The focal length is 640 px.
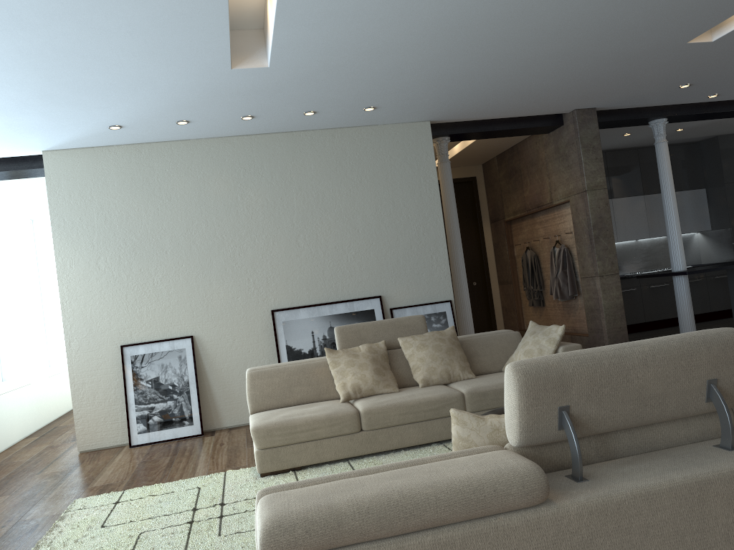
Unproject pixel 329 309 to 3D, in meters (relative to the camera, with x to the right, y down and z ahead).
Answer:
(-0.40, 0.37, 6.72)

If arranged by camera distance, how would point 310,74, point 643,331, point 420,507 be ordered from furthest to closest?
point 643,331 → point 310,74 → point 420,507

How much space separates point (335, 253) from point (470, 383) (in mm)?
2436

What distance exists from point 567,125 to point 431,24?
3744mm

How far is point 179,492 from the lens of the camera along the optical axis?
431 cm

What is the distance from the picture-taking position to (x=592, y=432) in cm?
191

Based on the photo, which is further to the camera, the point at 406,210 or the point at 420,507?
the point at 406,210

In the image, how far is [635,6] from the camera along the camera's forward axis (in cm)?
460

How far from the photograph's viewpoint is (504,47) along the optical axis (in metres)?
5.09

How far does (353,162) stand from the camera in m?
6.88

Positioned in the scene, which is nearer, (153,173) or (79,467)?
(79,467)

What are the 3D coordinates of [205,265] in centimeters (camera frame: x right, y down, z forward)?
(-166, -10, 653)

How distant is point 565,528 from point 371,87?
15.3ft

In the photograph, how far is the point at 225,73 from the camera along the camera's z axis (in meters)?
4.86

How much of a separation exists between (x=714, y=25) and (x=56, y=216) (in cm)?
618

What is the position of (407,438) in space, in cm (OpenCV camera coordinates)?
(29, 118, 459)

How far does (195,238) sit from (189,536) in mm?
3662

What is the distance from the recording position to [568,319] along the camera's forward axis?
841cm

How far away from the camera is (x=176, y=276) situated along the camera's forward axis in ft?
21.2

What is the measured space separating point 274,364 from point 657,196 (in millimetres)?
8038

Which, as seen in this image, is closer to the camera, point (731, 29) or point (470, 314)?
point (731, 29)

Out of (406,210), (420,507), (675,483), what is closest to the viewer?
(420,507)

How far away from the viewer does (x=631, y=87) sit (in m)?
6.80
